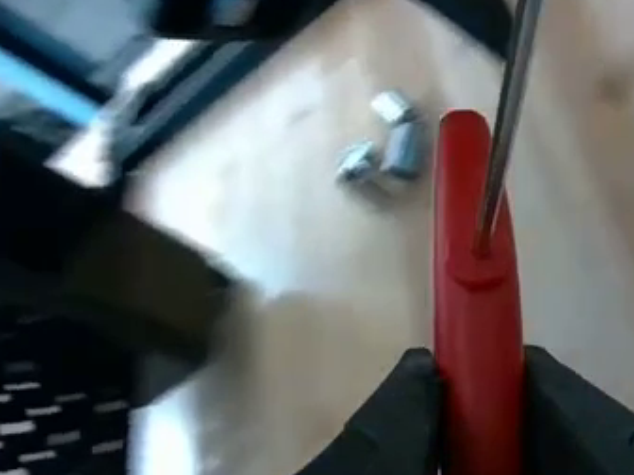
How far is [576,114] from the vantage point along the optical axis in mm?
263

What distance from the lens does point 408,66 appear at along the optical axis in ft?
1.215

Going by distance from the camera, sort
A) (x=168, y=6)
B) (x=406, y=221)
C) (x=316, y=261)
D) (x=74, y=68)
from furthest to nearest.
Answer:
(x=74, y=68) → (x=316, y=261) → (x=406, y=221) → (x=168, y=6)

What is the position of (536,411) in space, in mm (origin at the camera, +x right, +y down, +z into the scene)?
(30, 24, 79)

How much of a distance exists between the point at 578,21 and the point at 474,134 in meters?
0.216

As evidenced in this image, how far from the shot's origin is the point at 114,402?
371 mm

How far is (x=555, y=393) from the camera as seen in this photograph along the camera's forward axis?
79 mm

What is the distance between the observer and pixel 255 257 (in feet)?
1.320

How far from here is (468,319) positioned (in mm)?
91

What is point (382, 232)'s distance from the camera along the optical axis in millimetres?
324

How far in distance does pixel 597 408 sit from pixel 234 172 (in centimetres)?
41.3

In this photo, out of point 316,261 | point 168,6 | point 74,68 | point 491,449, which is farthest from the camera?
point 74,68

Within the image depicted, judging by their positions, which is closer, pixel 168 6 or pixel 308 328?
pixel 168 6

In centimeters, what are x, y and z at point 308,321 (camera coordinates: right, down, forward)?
(-0.3, 4.6, 33.8)

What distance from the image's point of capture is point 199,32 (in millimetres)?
200

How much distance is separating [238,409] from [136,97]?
14.41 inches

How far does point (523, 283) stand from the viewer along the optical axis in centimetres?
24.7

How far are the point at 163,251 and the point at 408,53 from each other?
0.185 metres

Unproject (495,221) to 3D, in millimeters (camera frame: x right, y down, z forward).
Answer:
(29, -3, 95)

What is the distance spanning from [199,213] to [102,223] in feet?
0.518

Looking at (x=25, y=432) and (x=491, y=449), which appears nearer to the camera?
(x=491, y=449)

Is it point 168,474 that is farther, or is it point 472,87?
point 168,474

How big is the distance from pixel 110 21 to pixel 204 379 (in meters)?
3.516
